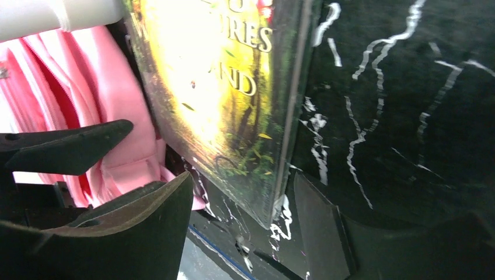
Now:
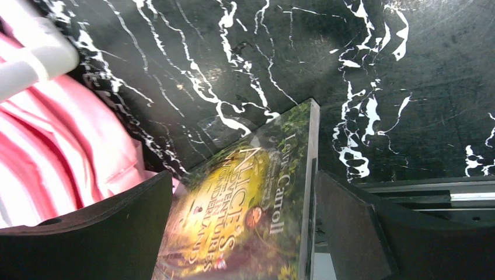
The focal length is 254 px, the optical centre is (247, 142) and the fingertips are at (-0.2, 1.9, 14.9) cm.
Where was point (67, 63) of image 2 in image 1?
[109, 15]
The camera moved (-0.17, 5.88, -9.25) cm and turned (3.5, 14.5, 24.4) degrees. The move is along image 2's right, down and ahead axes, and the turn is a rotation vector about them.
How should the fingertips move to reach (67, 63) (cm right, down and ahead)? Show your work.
Same point in image 1: (109, 15)
Lens distortion: small
With the camera's turn undone = (109, 15) rotated by (-3.5, -14.5, -24.4) degrees = (-33, 104)
Parallax in x = -33 - 67 = -100 px
Pixels from centre = -33 - 247 = -280 px
Depth = (focal length · move right - pixels from centre · move ahead) / parallax = (254 · (-0.17) - (-280) · (-9.25)) / (-100) = (-43.18 - 2590) / (-100) = -2633.18 / (-100) = 26.3 cm
Right of the camera ≈ -19.0 cm
Down from the camera ≈ -8.3 cm
Offset = (right, down, depth) - fingertips = (-19.0, -8.3, 26.3) - (-0.2, 1.9, 14.9) = (-18.8, -10.2, 11.4) cm
Would the fingertips close on that exact spot? no
